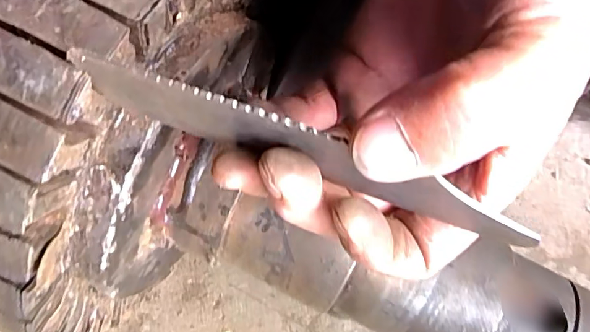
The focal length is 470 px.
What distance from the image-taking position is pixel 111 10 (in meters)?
0.162

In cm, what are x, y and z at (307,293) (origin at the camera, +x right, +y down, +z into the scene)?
(0.6, 6.3, 23.4)

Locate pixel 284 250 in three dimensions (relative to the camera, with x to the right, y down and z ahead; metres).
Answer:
(-0.005, 0.041, 0.227)

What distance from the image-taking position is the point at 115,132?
0.189m

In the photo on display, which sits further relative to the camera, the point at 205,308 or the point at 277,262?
the point at 205,308

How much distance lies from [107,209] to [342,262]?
10.6cm

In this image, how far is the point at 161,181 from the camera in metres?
0.222

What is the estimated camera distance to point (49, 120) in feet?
0.502

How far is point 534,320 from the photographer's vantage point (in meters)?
0.223

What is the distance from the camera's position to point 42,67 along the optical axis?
155 millimetres

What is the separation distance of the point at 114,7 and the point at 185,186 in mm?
90

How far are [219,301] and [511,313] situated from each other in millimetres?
218

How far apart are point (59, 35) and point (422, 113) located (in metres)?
0.121

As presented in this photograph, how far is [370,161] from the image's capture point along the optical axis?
122mm

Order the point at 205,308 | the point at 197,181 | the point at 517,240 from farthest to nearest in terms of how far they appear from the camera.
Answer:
the point at 205,308
the point at 197,181
the point at 517,240

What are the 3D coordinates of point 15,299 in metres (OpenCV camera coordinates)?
(-0.104, 0.049, 0.174)

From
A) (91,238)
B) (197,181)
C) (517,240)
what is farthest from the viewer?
(197,181)

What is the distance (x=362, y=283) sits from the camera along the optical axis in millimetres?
227

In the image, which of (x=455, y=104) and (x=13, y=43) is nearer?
(x=455, y=104)

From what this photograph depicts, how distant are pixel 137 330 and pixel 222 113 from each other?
27.0 centimetres

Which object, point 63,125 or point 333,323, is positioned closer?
point 63,125

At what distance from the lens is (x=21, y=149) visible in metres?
0.154
